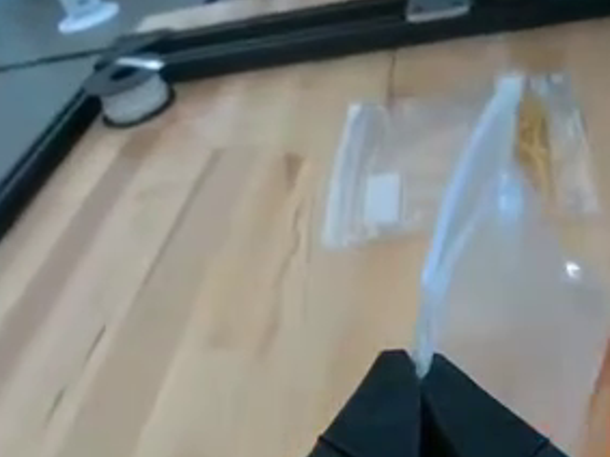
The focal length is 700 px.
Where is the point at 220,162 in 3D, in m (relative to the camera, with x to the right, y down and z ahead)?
(-0.060, -0.047, 0.515)

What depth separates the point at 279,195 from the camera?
0.461 m

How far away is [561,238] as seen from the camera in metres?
0.356

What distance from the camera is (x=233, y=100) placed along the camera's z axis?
0.589m

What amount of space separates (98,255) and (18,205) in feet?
0.376

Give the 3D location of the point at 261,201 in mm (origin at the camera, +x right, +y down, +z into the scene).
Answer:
(-27, -17, 462)

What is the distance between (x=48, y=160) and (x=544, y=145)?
0.387 metres

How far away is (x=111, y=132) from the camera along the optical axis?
0.611 metres

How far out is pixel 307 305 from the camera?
372 millimetres

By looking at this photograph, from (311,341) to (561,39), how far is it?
32.2 centimetres

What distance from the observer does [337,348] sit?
0.342 meters

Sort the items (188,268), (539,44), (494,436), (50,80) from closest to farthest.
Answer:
(494,436) < (188,268) < (539,44) < (50,80)

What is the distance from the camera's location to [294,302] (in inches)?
14.83

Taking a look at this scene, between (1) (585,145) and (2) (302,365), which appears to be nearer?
(2) (302,365)

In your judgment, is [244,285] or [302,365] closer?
[302,365]

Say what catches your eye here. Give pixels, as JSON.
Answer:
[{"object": "bag", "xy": [520, 307]}]

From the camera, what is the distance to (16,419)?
0.367 metres

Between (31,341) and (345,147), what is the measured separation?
232 millimetres
